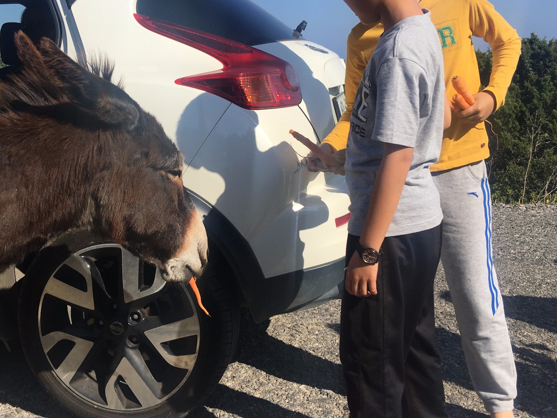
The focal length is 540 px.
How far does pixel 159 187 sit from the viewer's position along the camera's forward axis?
6.98ft

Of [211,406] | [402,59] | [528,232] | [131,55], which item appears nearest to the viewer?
[402,59]

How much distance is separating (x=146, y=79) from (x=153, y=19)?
0.32 m

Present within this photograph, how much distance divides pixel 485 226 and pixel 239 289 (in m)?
1.17

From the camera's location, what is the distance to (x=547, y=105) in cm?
5065

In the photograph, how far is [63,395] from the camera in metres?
2.79

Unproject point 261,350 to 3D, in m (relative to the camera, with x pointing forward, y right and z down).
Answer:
(3.72, -0.12, 0.95)

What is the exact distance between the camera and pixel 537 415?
303 cm

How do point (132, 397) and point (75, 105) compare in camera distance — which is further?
point (132, 397)

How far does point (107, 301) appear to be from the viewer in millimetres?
2734

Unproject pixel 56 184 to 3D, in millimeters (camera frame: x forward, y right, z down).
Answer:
(1948, -817, -89)

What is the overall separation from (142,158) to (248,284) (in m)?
0.85

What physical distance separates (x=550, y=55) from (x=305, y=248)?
64.6 meters

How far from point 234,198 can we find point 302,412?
1.30 metres

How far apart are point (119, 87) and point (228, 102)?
61 centimetres

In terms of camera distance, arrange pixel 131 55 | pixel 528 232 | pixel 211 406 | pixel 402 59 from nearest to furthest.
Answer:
pixel 402 59 → pixel 131 55 → pixel 211 406 → pixel 528 232

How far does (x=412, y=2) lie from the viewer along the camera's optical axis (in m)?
1.96

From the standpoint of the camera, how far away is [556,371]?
3.50m

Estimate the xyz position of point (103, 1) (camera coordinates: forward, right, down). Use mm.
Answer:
(2570, -863, -1021)

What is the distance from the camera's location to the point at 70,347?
2827mm

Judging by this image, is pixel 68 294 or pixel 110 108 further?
pixel 68 294

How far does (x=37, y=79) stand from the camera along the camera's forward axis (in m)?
1.93
